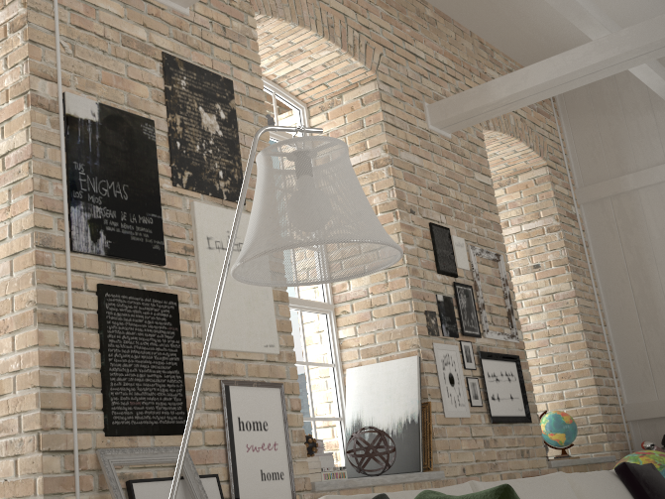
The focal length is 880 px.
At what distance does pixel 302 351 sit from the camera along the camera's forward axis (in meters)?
6.28

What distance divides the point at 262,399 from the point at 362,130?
8.95ft

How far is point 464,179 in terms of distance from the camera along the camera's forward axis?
7.55 meters

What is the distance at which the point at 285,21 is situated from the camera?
5.87 m

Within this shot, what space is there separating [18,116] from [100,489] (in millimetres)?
1705

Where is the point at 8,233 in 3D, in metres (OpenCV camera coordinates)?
(-1.44, -0.07, 3.79)

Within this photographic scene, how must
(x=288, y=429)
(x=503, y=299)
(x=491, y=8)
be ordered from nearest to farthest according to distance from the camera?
(x=288, y=429) → (x=503, y=299) → (x=491, y=8)

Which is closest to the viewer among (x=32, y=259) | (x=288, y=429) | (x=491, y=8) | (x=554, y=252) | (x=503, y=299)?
(x=32, y=259)

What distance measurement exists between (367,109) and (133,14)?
2527 mm

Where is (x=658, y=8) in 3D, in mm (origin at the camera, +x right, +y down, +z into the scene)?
(3006, -2256, 8716)

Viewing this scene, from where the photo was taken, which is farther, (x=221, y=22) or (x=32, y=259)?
(x=221, y=22)

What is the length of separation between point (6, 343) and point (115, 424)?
1.94 ft

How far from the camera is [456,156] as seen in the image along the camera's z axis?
7.54 metres

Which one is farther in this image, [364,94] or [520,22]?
[520,22]

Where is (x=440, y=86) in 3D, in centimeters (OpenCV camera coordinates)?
(90, -138, 768)

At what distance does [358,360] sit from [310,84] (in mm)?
2120

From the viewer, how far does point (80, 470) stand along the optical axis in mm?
3601

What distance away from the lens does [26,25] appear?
156 inches

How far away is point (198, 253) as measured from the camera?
451 centimetres

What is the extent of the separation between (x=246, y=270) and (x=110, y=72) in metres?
2.31

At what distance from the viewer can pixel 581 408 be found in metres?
8.82

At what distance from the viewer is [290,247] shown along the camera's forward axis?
6.96ft

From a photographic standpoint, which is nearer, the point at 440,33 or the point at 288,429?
the point at 288,429
